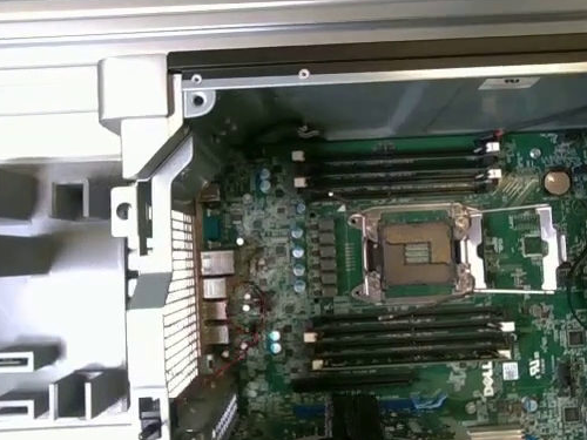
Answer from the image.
Prompt: Along the viewing direction, how far away is the motherboard at (x=431, y=299), in millimetres? Return JSON.
Response: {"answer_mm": 352}

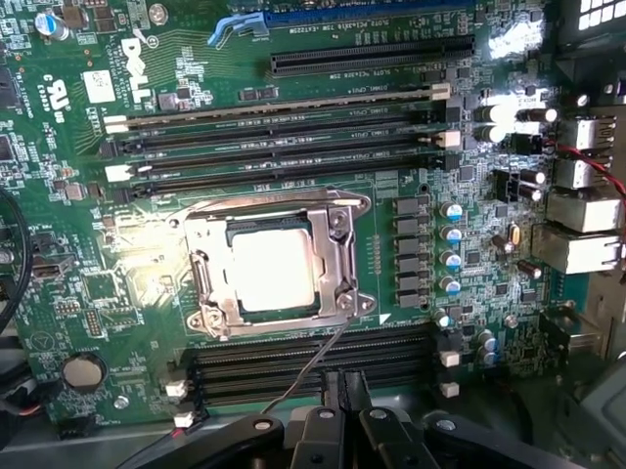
Prompt: Along the viewing direction, how far away is the cpu at (x=272, y=271), in millimetres? Return JSON.
Response: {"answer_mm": 197}

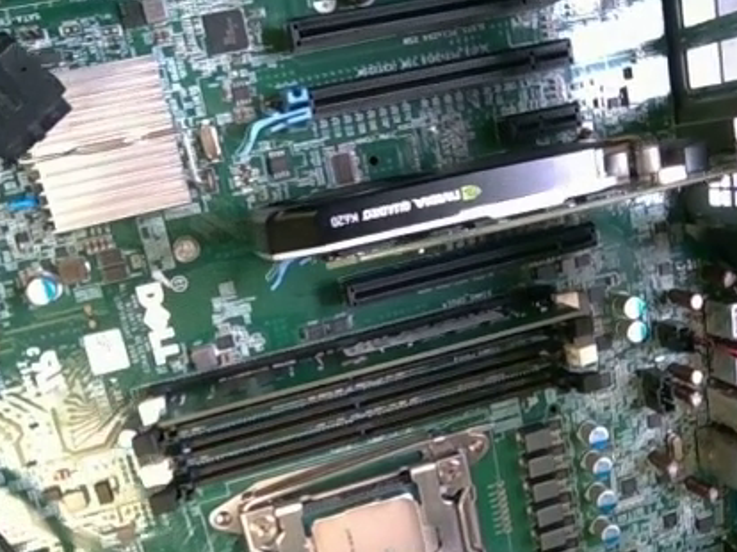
Prompt: Along the viewing direction, how far away is the finned heatsink at (x=113, y=136), in millimetres? Return JSON.
Response: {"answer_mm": 206}

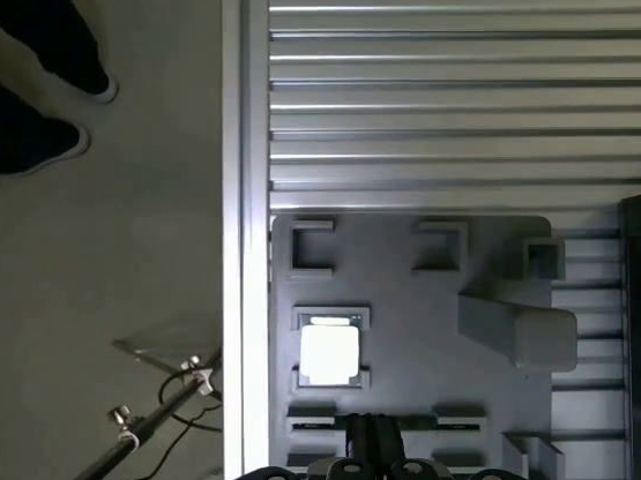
Prompt: Along the viewing direction, how far away is the surface at (x=114, y=192), in millimetres? Return JSON.
Response: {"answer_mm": 1246}

